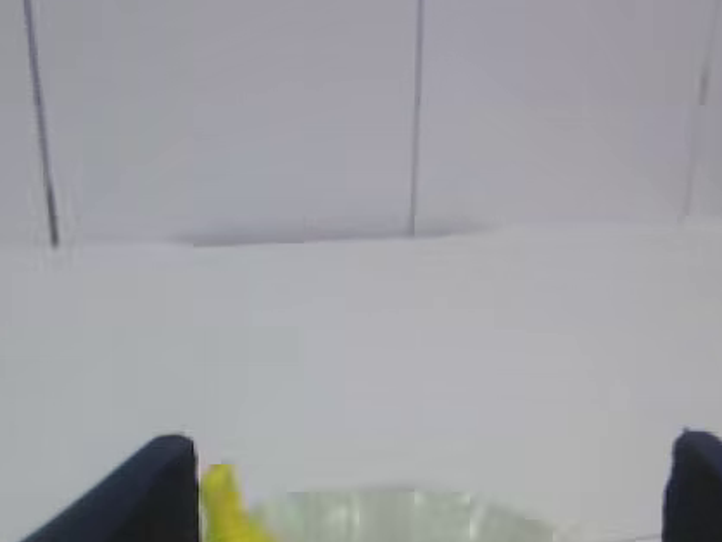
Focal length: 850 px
1. From where the camera stands, is the point at (275, 192) or the point at (677, 316) closer?
The point at (677, 316) is nearer.
2. Where along the depth axis is the point at (401, 283), counting from the camera, in cm? A rough figure will do.
It's about 86 centimetres away.
3. Estimate the distance between the camera and the point at (550, 413). Use cm. A rough figure will do.
That's 62 centimetres.
4. The point at (275, 192) and the point at (550, 413): distance, in cm? A rough figure will do.
Just about 45 centimetres.
5. In the actual world, the point at (636, 401) is how far from the point at (401, 283), in cm? A rough figure will do.
I'd say 29 centimetres.
